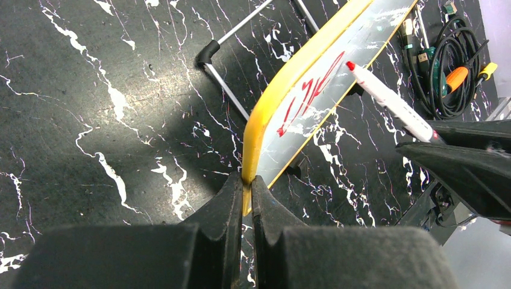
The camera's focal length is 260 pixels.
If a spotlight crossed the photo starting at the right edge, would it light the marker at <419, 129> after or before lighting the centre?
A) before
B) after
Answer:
A)
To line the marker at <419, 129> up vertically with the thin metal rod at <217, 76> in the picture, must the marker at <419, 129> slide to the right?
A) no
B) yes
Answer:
A)
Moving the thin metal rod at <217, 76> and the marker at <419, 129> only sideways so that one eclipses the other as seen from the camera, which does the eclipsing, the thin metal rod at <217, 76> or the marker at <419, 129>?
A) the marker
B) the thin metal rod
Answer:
A)
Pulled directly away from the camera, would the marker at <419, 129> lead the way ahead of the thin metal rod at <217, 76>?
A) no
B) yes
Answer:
A)
